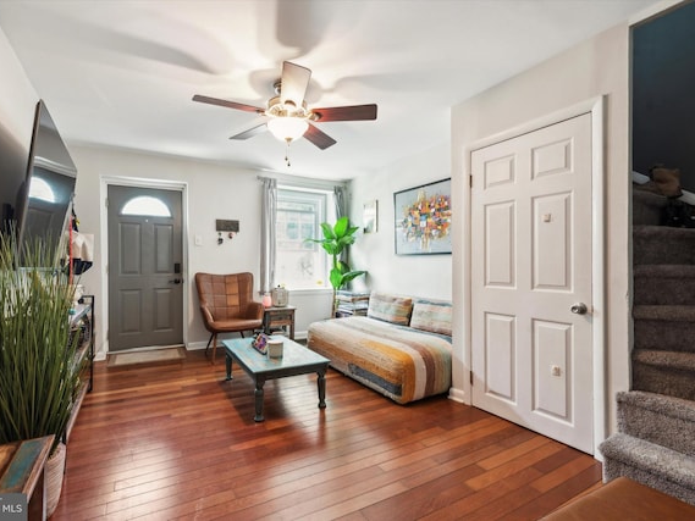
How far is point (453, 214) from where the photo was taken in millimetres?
3021

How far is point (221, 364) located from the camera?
3.92m

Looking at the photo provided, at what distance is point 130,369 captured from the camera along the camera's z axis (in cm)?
368

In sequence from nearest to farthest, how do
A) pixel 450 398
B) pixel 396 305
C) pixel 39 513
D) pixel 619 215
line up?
pixel 39 513, pixel 619 215, pixel 450 398, pixel 396 305

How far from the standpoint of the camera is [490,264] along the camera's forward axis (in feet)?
8.95

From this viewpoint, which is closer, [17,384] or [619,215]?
[17,384]

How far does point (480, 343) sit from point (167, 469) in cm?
227

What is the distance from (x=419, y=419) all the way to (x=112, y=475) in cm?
196

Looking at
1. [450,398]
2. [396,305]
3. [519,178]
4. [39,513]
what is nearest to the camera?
[39,513]

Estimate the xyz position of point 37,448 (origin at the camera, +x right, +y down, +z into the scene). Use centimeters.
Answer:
(-106, 64, 117)

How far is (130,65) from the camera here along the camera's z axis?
7.58 ft

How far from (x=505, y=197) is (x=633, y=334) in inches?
44.9

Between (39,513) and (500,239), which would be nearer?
(39,513)

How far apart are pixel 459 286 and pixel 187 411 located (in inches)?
93.6

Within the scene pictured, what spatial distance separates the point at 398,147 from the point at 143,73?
2.63 m

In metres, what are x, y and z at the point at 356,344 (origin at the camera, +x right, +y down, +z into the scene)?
(0.08, 0.80, 3.39)

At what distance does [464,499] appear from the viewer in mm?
1755

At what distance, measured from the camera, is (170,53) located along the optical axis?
2.18 meters

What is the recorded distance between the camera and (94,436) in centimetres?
229

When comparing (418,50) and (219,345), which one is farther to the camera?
(219,345)

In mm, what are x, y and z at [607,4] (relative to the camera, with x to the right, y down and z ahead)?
(1330, -1316, 1876)

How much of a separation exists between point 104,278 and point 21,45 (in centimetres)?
265

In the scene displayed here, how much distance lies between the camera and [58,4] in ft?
5.78
